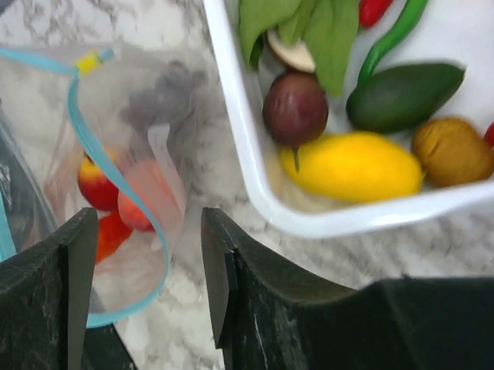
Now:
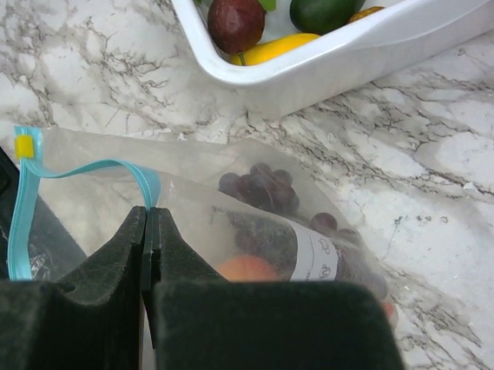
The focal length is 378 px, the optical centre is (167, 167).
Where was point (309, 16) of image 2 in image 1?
[379, 117]
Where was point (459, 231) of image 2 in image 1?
out of view
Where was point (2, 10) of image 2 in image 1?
[45, 23]
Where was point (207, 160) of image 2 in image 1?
hidden
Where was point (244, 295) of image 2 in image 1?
on the gripper
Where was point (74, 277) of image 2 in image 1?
on the gripper
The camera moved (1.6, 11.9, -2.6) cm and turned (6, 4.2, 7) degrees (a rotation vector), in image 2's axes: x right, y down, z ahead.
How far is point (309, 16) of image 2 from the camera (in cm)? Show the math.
Match in image 1: (379, 117)
Lens distortion: small
Corrected for the turn = (379, 117) rotated by (-6, -4.2, -7) degrees = (337, 135)
Disparity in y = 135 − 16 = 119 px
Pixels from centre = 135 − 167 = -32 px
Depth = (focal length × move down − pixels from centre × move ahead) / disparity = (378 × 11.9 − (-32) × (-2.6)) / 119 = (4498.2 − 83.2) / 119 = 4415 / 119 = 37.1 cm
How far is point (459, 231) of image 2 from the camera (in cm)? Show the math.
Match in image 1: out of view, so can't triangulate
Estimated depth ≈ 32.3 cm
